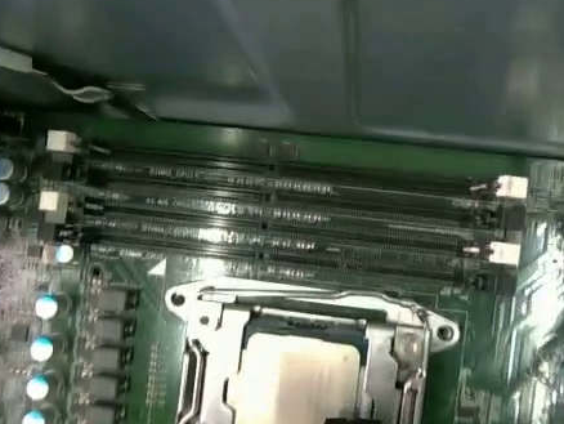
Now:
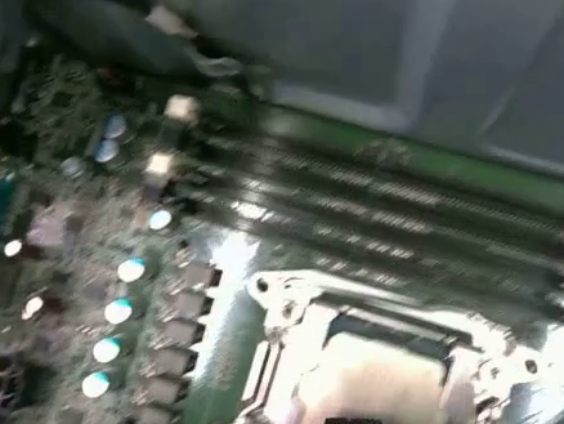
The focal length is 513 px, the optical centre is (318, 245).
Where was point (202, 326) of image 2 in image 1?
[127, 349]
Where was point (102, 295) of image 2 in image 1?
[26, 335]
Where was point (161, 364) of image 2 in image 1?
[95, 391]
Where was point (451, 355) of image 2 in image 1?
[366, 336]
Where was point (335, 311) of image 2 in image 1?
[249, 313]
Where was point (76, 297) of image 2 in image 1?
[2, 341]
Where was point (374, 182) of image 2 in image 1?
[267, 179]
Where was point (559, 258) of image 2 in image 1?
[455, 225]
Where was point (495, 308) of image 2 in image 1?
[401, 283]
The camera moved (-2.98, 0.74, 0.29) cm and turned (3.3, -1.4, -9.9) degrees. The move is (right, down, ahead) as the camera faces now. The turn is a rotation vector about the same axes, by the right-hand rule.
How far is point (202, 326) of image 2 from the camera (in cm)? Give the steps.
Same point in image 1: (127, 349)
Lens distortion: small
Corrected for the turn = (127, 349) rotated by (-3.3, 1.4, 9.9) degrees = (121, 345)
Shift in x = 121 − 202 = -81 px
Pixels from centre = 121 − 318 = -197 px
Depth = (focal length × move right − pixels from centre × move ahead) / shift = (513 × (-2.98) − (-197) × 0.29) / (-81) = (-1528.74 − (-57.13)) / (-81) = -1471.61 / (-81) = 18.2 cm
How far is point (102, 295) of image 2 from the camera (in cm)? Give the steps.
Same point in image 1: (26, 335)
Lens distortion: small
Corrected for the turn = (26, 335) rotated by (-3.3, 1.4, 9.9) degrees = (26, 314)
Shift in x = 26 − 102 = -76 px
Pixels from centre = 26 − 318 = -292 px
Depth = (focal length × move right − pixels from centre × move ahead) / shift = (513 × (-2.98) − (-292) × 0.29) / (-76) = (-1528.74 − (-84.68)) / (-76) = -1444.06 / (-76) = 19.0 cm
